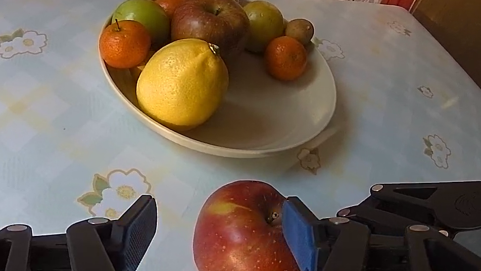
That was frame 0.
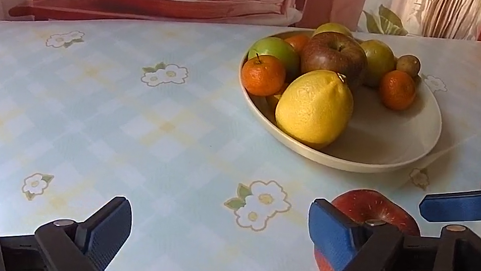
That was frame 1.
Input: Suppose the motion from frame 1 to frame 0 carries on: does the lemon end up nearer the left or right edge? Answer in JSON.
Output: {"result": "left"}
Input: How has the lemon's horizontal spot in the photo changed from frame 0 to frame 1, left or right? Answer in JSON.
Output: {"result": "right"}
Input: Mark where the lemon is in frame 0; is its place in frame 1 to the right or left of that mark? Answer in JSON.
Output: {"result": "right"}
